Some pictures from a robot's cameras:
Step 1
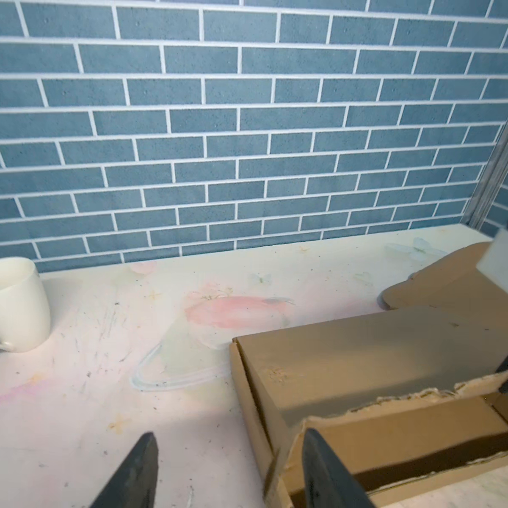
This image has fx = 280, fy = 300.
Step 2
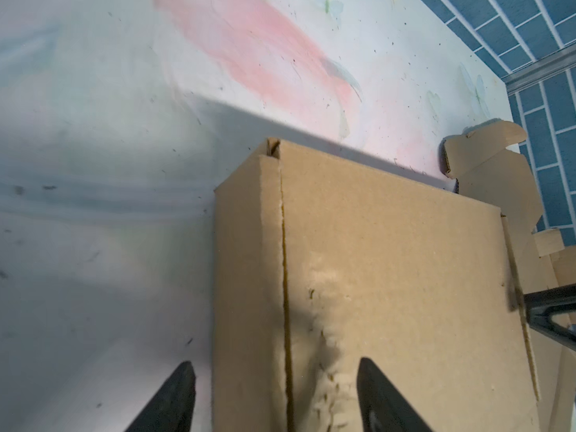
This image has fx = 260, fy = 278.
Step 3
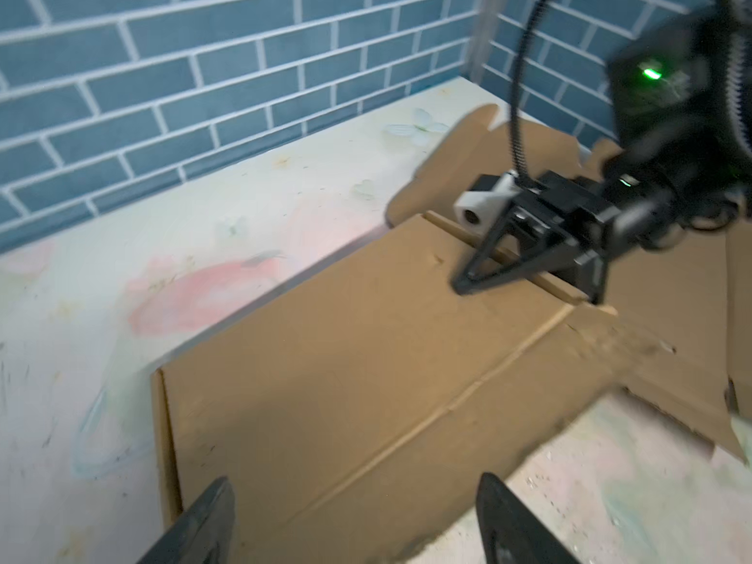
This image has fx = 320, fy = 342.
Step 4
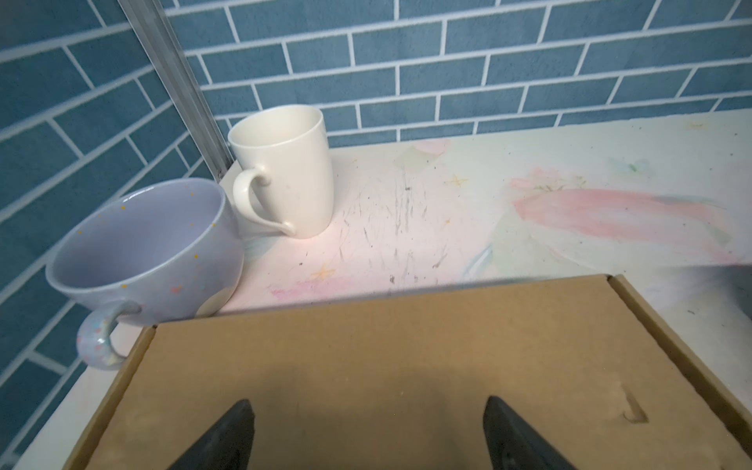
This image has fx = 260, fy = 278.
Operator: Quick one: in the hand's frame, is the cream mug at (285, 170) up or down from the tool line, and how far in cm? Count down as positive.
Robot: -4.9
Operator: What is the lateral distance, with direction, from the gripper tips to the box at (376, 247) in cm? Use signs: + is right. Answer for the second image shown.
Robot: 5.7
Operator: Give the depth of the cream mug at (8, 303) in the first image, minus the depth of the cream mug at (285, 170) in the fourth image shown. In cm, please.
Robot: 12.4
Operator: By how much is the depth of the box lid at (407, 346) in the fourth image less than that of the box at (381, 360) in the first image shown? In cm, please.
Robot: 13.7
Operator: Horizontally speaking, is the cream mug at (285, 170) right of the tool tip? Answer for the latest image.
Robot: No
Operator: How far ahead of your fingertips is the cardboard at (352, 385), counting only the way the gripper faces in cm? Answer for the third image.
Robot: 11.3
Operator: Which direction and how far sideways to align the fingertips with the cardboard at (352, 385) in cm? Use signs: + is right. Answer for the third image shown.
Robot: 0.3
